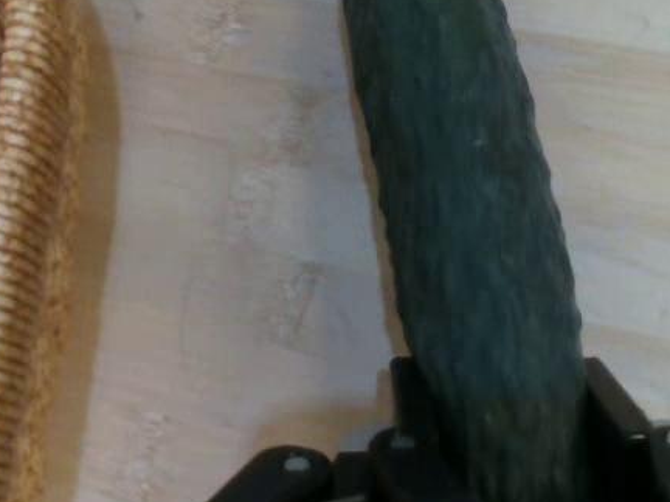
Now find how far the point at (607, 120) is from the point at (628, 168). Measure in centimetres. Answer in JSON.
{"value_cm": 1.4}

how far is it the point at (483, 138) to the point at (455, 419)
Measure in centimetres. Answer in JSON.
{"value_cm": 5.1}

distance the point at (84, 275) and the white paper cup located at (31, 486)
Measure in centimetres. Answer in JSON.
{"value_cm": null}

Could you estimate how far the cucumber located at (475, 268) is from the camera (centimetres)? Answer in JSON.
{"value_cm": 16.3}

